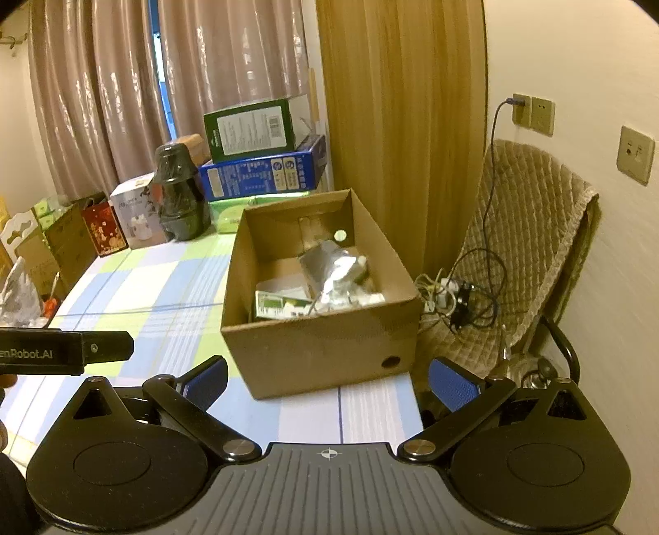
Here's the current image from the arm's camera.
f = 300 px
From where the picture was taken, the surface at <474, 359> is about 777mm away.
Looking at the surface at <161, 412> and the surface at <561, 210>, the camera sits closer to the surface at <161, 412>.
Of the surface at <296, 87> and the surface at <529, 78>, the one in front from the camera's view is the surface at <529, 78>.
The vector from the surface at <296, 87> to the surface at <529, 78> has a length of 1191mm.
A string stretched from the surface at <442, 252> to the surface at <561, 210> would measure 592mm.
